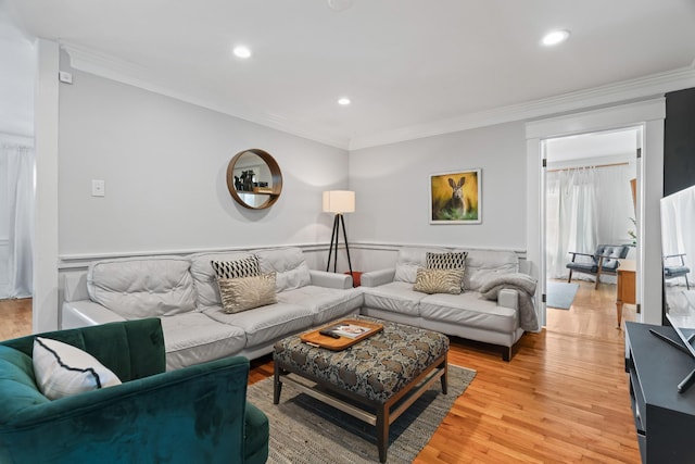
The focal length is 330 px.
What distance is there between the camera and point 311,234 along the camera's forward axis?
439 centimetres

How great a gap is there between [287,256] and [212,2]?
2.39 metres

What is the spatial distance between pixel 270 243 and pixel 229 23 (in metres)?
2.31

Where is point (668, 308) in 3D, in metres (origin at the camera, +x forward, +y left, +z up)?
(1.76, -1.72, -0.41)

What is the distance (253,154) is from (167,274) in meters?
1.65

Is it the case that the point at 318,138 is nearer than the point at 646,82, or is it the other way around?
the point at 646,82

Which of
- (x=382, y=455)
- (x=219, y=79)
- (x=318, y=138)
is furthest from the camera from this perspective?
(x=318, y=138)

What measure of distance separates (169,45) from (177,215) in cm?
139

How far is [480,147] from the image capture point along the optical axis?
3771 millimetres

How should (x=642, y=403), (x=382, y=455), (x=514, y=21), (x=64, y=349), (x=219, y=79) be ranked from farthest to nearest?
(x=219, y=79) → (x=514, y=21) → (x=382, y=455) → (x=642, y=403) → (x=64, y=349)

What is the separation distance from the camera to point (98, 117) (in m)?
2.54

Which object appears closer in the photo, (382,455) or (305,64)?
(382,455)

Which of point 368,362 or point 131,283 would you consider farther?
point 131,283

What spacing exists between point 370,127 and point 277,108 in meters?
1.30

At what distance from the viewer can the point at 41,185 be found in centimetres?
228

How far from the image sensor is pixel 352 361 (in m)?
1.81

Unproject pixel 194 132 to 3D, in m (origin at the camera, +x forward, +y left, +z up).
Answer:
(3.13, 1.45, 0.95)

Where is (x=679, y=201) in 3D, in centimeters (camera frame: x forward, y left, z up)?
(161, -163, 15)

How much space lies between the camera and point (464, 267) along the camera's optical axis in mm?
3518

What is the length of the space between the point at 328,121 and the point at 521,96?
2124mm

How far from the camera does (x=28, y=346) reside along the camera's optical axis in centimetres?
111

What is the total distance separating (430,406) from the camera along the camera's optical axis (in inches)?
82.6

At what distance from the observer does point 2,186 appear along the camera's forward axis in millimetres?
4797
